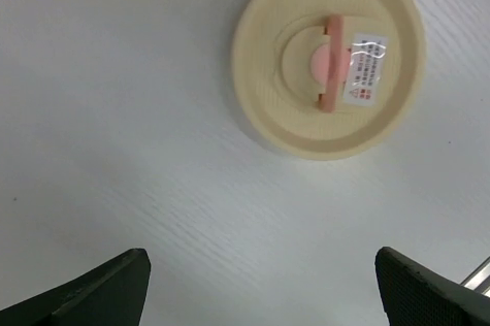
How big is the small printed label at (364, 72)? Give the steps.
True span ~ 4.0 cm
Endpoints: (359, 106), (371, 35)
Apparent span = sqrt((371 - 359)**2 + (106 - 35)**2) = 72 px
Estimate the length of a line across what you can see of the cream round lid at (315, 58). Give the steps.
True span ~ 11.4 cm
Endpoints: (232, 58), (424, 58)
Apparent span = 424 - 232 = 192 px
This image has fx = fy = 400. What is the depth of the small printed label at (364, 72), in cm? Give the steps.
Depth = focal length * true span / apparent span = 400 * 4.0 / 72 = 22.2 cm
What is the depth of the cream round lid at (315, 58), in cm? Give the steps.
Depth = focal length * true span / apparent span = 400 * 11.4 / 192 = 23.8 cm
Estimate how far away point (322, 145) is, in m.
0.255
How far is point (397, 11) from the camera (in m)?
0.230
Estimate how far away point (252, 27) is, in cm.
22.8
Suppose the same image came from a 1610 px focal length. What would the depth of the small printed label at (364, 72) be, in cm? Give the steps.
Depth = focal length * true span / apparent span = 1610 * 4.0 / 72 = 89.4 cm
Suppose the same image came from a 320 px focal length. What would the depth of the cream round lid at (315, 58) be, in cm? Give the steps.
Depth = focal length * true span / apparent span = 320 * 11.4 / 192 = 19.0 cm
